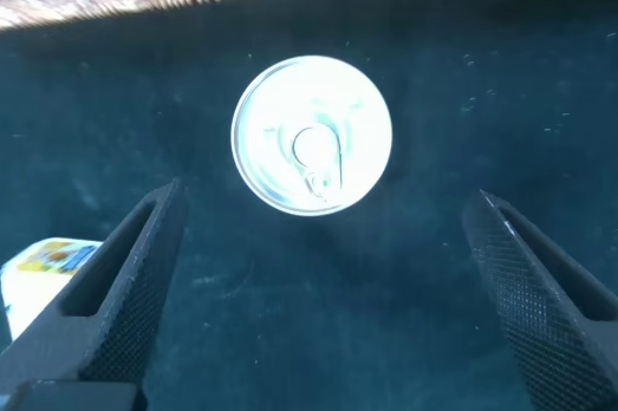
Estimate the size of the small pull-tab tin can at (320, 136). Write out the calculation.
Actual size ≈ 6.5 cm
Endpoints: (232, 136), (391, 136)
Size in pixels = 391 - 232 = 159 px
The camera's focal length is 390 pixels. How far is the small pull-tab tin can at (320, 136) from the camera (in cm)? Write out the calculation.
Distance = focal length * actual size / size in pixels = 390 * 6.5 / 159 = 15.9 cm
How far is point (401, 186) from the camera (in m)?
0.202
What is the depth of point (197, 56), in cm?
17.9
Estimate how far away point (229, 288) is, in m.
0.226
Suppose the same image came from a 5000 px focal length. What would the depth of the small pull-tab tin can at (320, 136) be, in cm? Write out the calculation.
Distance = focal length * actual size / size in pixels = 5000 * 6.5 / 159 = 204.4 cm
